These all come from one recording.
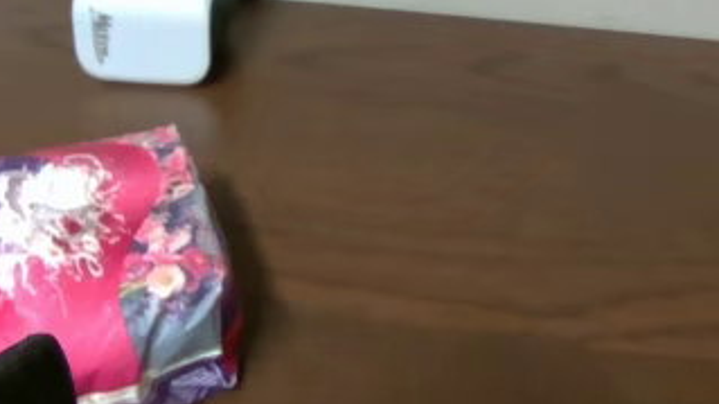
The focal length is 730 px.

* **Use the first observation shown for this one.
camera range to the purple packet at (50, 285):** 26.0 centimetres.
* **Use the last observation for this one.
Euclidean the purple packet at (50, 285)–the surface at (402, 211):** 18.5 centimetres.
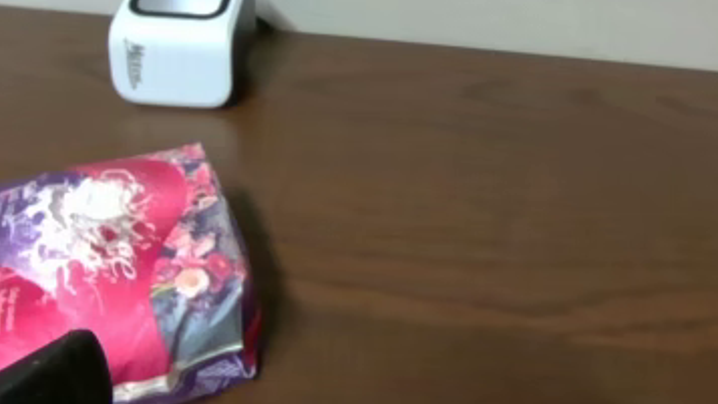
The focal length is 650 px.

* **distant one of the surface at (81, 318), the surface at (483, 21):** The surface at (483, 21).
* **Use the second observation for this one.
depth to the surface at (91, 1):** 64.2 centimetres.
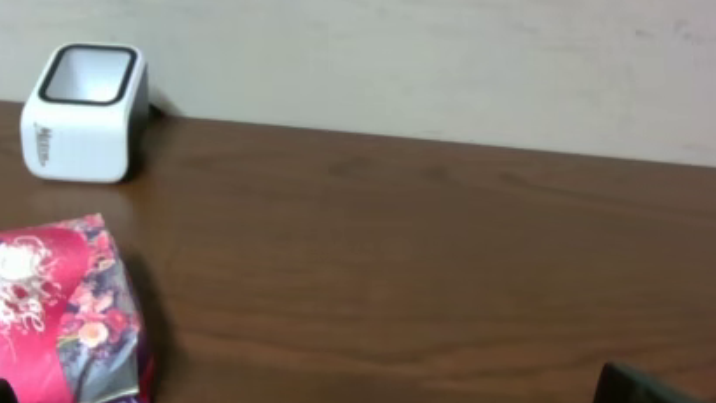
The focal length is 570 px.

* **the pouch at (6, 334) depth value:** 23.0 centimetres.
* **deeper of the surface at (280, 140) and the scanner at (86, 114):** The surface at (280, 140).
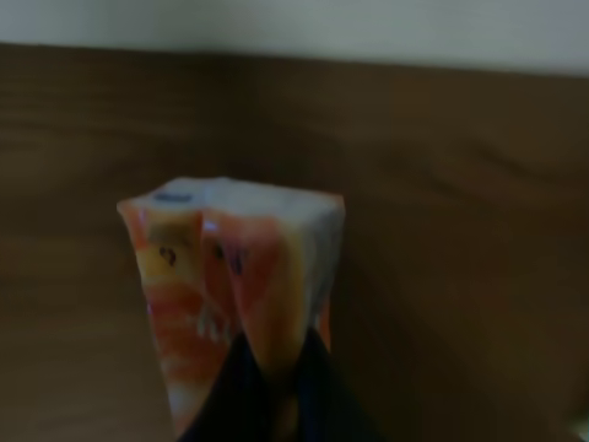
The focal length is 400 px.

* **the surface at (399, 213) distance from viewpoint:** 27.1 centimetres.
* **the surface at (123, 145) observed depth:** 22.6 centimetres.
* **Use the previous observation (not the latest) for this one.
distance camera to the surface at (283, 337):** 33.8 centimetres.
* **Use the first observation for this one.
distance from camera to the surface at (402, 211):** 39.3 centimetres.
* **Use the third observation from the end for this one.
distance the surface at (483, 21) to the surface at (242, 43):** 22.1 centimetres.
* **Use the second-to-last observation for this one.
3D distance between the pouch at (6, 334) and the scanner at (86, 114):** 25.4 centimetres.
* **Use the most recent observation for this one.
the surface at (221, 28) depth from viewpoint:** 24.1 centimetres.
